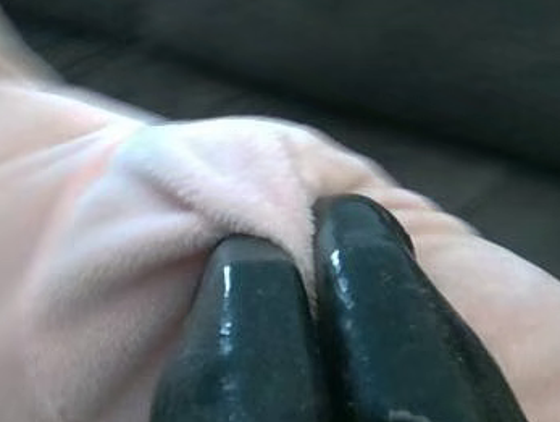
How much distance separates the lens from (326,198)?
96 millimetres

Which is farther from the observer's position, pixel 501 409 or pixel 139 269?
pixel 139 269

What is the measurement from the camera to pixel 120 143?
0.367 feet

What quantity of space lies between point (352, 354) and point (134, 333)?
37 millimetres

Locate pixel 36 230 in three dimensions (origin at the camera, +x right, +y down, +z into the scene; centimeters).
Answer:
(-4.1, 0.3, 10.8)

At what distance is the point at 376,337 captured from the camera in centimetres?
6.2

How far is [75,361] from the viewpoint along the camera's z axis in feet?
0.290

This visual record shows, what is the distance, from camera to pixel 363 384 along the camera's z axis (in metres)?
0.060

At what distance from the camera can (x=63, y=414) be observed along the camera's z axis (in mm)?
87

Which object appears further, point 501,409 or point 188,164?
point 188,164

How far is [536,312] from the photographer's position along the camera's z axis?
9.4 cm

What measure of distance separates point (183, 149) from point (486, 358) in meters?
0.052

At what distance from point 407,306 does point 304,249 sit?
0.018 m

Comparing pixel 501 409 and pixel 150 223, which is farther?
pixel 150 223

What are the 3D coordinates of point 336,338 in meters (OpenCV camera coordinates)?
(0.006, 0.013, 0.066)

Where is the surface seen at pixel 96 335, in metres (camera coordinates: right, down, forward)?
(-0.026, 0.017, 0.088)

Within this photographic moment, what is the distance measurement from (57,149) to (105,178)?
24 mm

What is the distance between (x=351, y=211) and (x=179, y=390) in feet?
0.123

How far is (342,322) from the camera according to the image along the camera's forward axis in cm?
6.5

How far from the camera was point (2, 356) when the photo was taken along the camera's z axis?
0.311 feet
